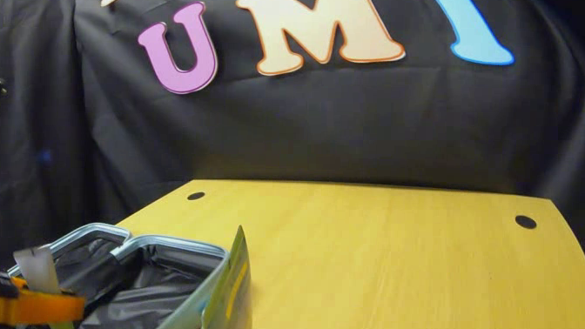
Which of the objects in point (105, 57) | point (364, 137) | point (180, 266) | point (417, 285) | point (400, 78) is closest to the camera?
point (417, 285)

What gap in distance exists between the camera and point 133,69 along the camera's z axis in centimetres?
78.9

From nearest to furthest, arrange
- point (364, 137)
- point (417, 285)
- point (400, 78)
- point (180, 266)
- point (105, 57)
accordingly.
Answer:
point (417, 285) → point (180, 266) → point (400, 78) → point (364, 137) → point (105, 57)

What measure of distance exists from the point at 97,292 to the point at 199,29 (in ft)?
2.55

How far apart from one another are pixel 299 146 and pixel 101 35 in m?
0.87

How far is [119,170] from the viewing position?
3.002 feet

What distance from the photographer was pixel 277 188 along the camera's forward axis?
77.3 cm

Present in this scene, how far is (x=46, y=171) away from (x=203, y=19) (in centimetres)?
78.8

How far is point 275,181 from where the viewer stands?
82.4 cm

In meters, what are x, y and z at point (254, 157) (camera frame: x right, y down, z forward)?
(-0.108, -0.025, 0.803)

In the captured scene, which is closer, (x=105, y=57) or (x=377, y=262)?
(x=377, y=262)

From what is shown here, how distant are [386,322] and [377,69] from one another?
58.3 cm

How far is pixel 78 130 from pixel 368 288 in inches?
42.79

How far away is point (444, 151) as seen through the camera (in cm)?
62.7

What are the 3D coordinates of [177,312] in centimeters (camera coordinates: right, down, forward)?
(-12.7, 19.0, 25.6)

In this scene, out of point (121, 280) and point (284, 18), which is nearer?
point (121, 280)

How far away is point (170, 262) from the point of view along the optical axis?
0.43 m

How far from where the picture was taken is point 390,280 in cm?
38.6

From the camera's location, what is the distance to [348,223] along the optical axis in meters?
0.56

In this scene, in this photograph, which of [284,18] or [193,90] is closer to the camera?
[284,18]

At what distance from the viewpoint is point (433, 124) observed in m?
0.62

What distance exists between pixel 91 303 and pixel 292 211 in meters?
0.48

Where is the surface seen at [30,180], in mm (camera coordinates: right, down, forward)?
(-858, 2, 628)
